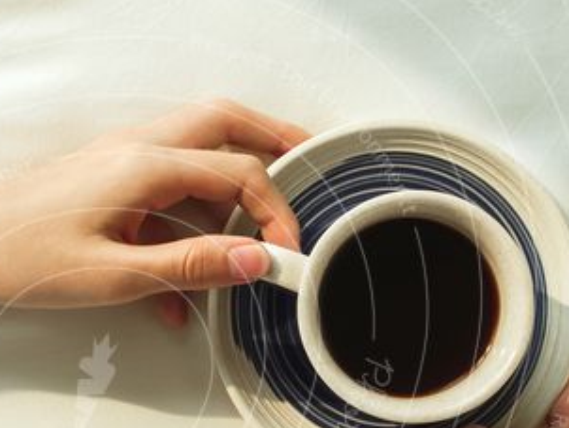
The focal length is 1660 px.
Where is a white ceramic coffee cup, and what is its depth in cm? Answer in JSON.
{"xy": [494, 263], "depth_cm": 66.8}
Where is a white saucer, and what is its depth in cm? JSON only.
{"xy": [389, 172], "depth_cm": 71.0}
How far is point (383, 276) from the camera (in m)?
0.683
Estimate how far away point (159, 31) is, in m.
0.765
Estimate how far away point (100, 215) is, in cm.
72.6
